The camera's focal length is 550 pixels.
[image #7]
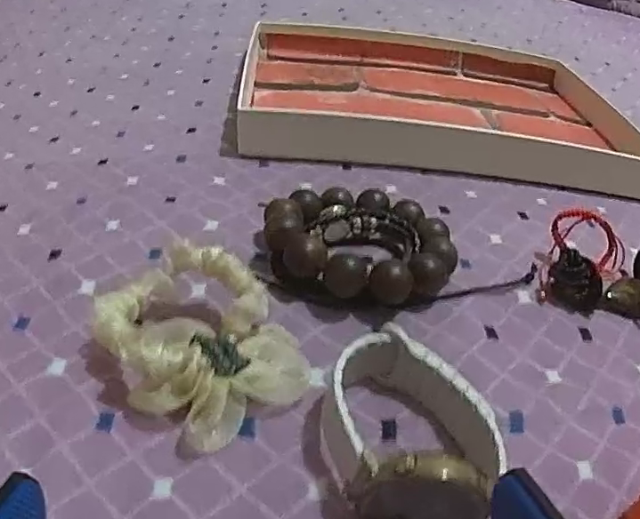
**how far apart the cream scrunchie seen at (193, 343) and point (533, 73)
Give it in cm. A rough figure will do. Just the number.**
52

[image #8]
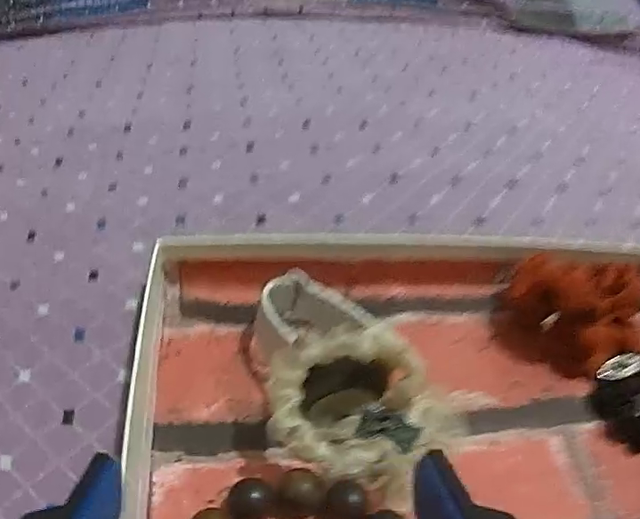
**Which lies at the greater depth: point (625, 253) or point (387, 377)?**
point (625, 253)

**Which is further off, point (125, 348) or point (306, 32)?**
point (306, 32)

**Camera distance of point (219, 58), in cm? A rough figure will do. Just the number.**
64

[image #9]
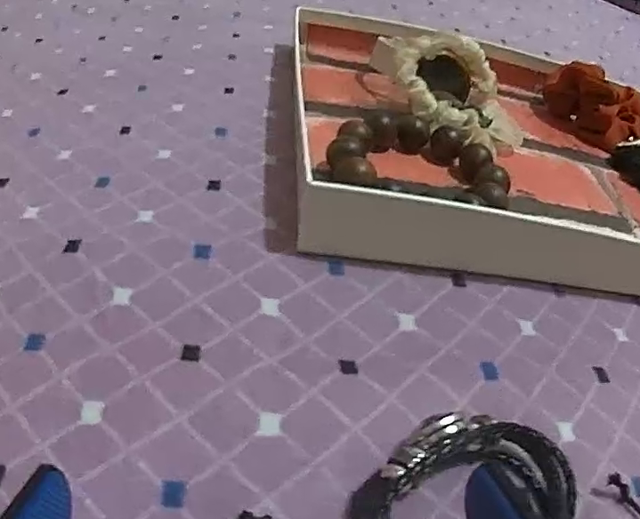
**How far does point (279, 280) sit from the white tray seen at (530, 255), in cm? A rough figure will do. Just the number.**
11

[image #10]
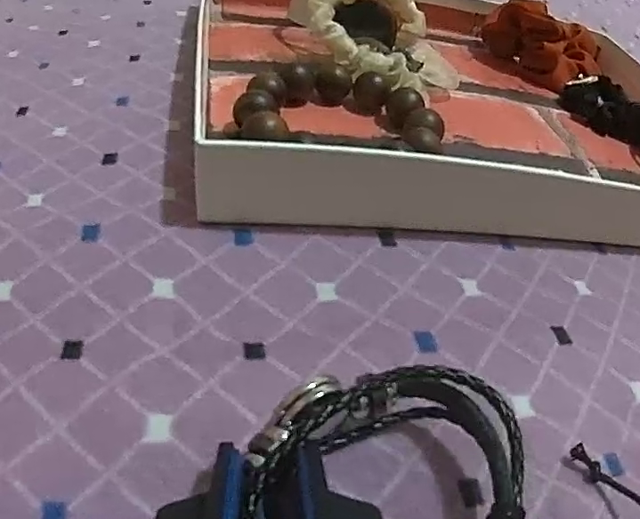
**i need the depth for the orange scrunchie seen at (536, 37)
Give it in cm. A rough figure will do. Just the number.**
33

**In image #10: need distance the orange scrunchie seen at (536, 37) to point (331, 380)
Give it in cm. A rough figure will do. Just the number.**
30

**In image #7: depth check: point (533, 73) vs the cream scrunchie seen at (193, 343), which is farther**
point (533, 73)

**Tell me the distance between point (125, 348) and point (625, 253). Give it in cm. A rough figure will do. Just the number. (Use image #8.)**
32

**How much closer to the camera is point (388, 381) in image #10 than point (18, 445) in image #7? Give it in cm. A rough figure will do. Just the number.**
3

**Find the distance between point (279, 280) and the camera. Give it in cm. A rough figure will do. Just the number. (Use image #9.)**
21

